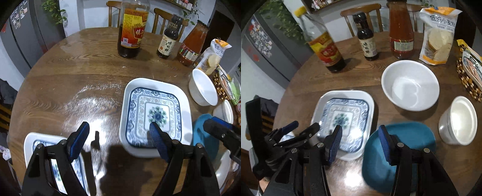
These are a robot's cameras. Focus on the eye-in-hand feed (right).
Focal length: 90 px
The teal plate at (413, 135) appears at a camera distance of 14 centimeters.
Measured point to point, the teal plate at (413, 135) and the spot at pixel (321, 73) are 35 centimeters apart.
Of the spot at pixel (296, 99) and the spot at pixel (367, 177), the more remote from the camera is the spot at pixel (296, 99).
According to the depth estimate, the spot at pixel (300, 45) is 84 centimeters from the camera.
